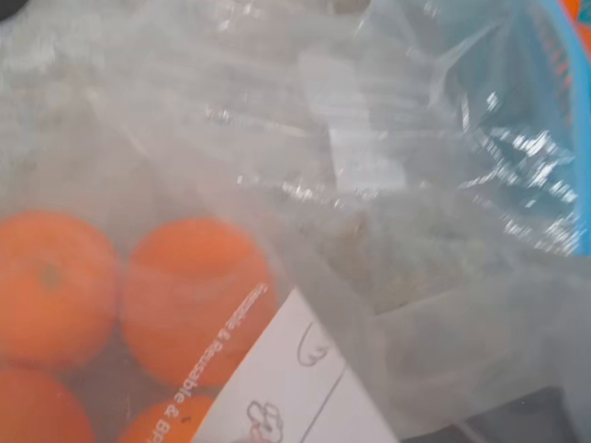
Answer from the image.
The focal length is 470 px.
Q: Quick one: depth of point (215, 98), in centimeters?
A: ~33.3 cm
Q: With point (387, 320) as zero, what's the depth of point (353, 136), in centimeters?
A: ~6.1 cm
Q: Is point (406, 176) nearer to the camera than point (119, 202), or the other way round?
A: point (119, 202)
Q: Estimate the camera's range to point (57, 239). (in centimeters)
A: ~23.9 cm
